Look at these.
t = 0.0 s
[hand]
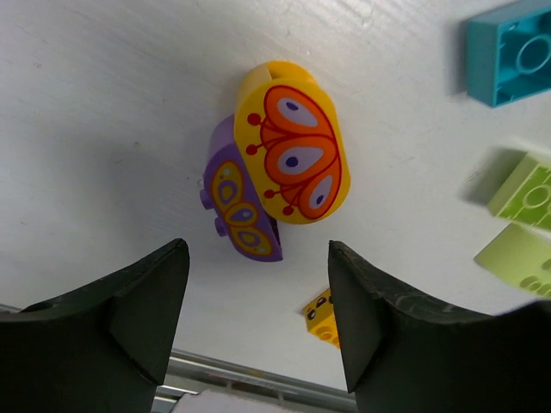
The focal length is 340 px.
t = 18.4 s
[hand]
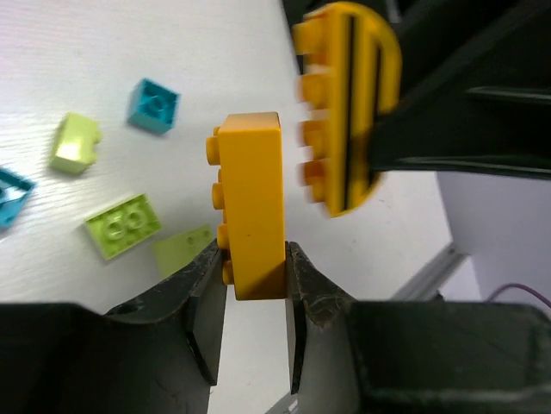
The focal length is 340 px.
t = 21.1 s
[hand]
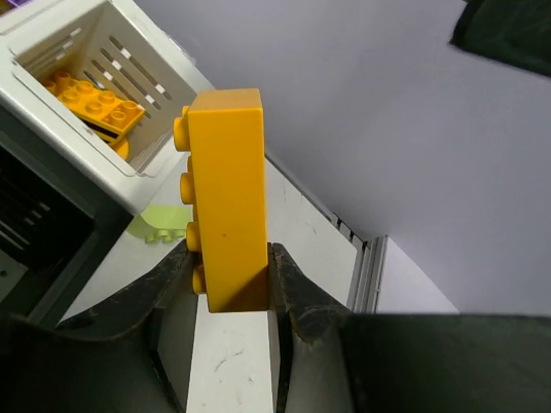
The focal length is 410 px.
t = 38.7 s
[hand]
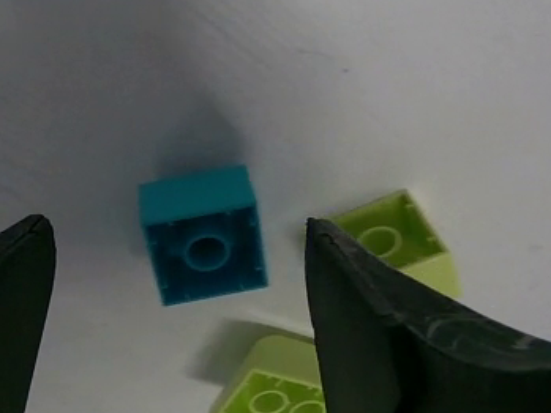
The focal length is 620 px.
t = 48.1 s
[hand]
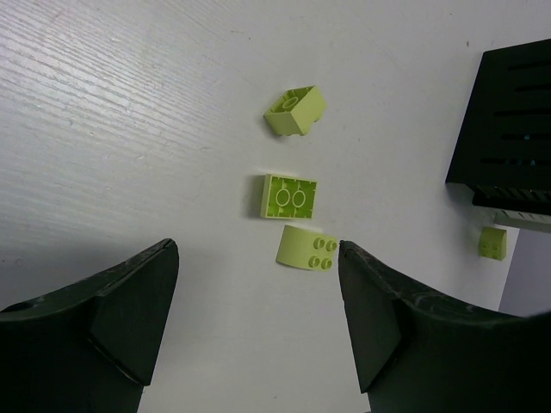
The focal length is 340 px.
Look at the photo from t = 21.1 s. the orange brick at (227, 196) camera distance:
11 cm
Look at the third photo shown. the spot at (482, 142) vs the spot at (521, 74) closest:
the spot at (521, 74)
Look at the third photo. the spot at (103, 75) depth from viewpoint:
25 cm
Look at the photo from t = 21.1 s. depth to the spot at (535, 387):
3 cm
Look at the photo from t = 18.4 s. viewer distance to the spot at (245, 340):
32 cm
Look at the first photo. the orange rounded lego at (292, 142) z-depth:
13 cm
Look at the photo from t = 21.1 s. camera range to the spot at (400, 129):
48 cm
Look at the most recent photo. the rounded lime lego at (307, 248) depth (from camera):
28 cm
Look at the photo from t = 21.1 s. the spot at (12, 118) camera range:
16 cm
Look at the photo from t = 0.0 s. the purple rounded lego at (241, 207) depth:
14 cm
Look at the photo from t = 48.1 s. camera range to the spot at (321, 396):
35 cm
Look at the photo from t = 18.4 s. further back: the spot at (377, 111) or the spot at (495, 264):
the spot at (495, 264)
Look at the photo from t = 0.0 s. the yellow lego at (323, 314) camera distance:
21 cm
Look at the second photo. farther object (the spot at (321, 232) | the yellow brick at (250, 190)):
the spot at (321, 232)
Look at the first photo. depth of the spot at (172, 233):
19 cm
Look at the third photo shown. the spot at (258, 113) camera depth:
10 cm
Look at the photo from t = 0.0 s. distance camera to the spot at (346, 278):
11 cm
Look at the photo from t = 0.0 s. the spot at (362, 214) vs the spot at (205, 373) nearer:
the spot at (362, 214)
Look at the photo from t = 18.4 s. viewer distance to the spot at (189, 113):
32 cm
